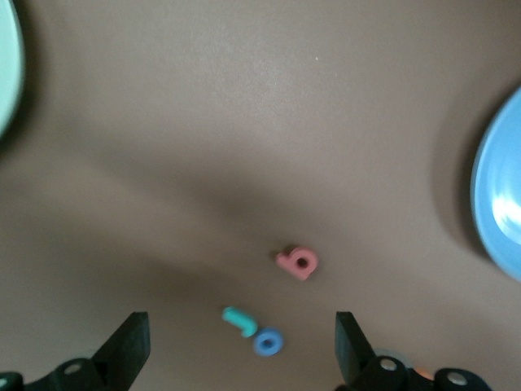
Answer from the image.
fingertip distance (the green plate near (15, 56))	22.5 centimeters
